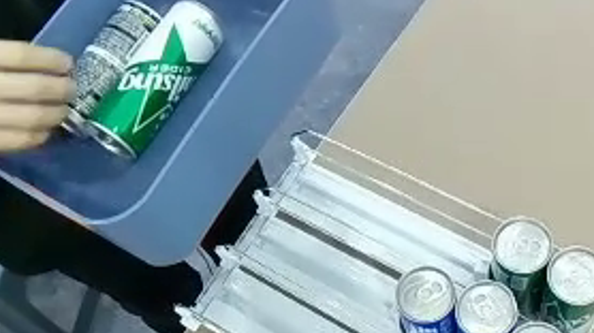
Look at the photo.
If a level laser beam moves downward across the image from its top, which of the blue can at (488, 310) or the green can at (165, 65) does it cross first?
the green can
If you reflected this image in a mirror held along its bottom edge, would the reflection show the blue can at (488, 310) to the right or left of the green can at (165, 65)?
right
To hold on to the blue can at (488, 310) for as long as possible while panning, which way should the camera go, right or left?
right
